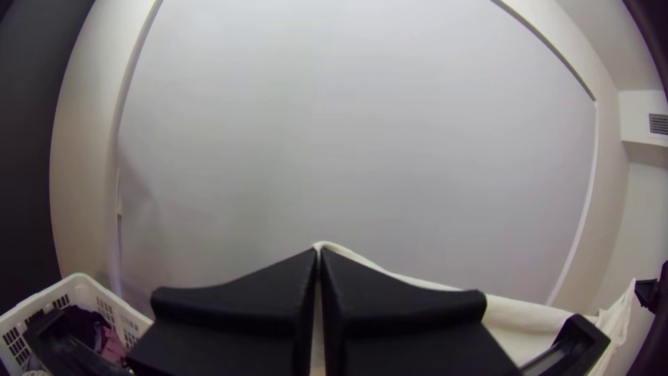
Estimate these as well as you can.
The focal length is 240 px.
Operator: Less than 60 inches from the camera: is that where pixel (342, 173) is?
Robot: yes
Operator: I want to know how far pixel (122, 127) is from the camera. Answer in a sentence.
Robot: Pixel (122, 127) is at a depth of 21.9 inches.
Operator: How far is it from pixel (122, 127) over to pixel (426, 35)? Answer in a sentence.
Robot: From pixel (122, 127) to pixel (426, 35) it is 36.9 inches.
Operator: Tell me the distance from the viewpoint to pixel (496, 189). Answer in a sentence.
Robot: Measured from the camera, pixel (496, 189) is 23.0 inches away.
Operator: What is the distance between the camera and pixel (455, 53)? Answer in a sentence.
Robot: Pixel (455, 53) lies at roughly 19.7 inches from the camera.
